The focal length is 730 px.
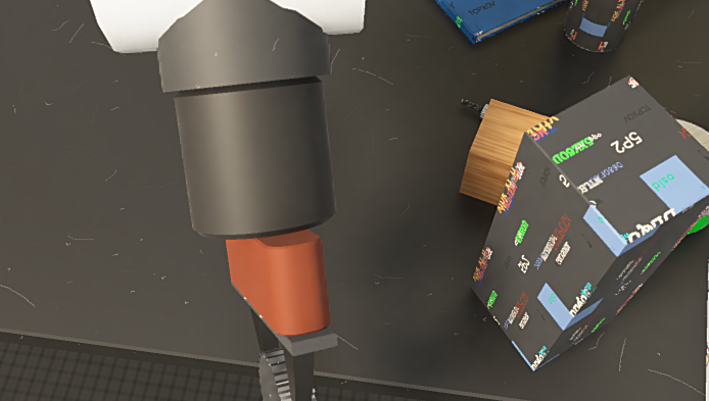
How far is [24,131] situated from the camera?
58.0cm

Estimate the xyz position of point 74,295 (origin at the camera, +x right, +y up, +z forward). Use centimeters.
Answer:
(-19.7, -6.7, 51.1)

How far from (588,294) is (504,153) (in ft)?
0.512

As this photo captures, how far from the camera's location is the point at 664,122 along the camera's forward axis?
1.156ft

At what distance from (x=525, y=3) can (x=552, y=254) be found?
0.323m

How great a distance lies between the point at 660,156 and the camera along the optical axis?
343 mm

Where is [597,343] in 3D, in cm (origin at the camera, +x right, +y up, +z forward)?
(16.2, -9.6, 49.6)

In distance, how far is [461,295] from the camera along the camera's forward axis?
0.512m

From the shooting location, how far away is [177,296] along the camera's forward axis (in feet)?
1.677

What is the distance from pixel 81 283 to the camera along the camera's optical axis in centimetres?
51.6

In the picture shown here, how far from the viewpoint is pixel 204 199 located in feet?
1.067

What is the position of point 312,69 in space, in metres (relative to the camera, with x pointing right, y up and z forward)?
(-0.019, 0.057, 0.320)

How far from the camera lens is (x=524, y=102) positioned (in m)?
0.594

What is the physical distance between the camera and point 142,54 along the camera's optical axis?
619 millimetres
